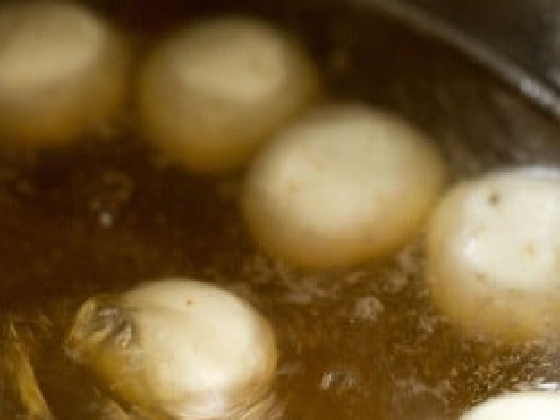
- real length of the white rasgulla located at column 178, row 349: 35 mm
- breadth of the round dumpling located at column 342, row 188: 38 mm
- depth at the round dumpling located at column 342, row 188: 414 mm
